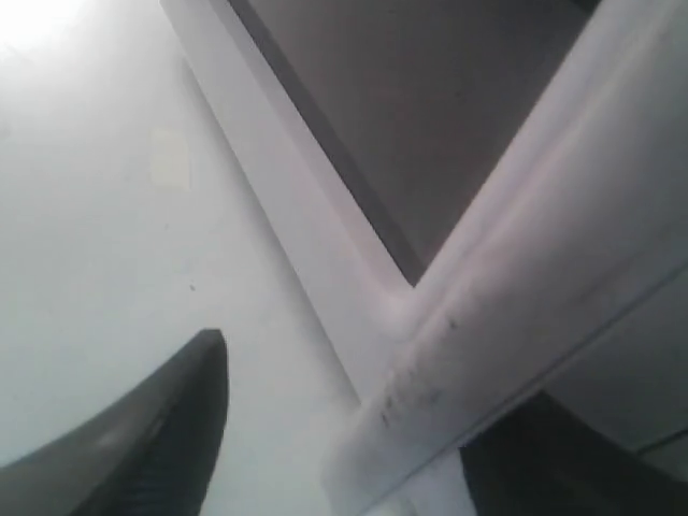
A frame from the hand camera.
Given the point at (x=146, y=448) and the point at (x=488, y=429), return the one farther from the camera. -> The point at (x=488, y=429).
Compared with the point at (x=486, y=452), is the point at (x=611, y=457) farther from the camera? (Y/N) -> N.
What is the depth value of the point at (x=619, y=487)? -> 7 centimetres.
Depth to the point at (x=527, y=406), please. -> 9 centimetres.
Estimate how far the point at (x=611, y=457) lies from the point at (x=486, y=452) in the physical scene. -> 3 centimetres.
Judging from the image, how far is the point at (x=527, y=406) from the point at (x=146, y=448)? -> 6 centimetres.
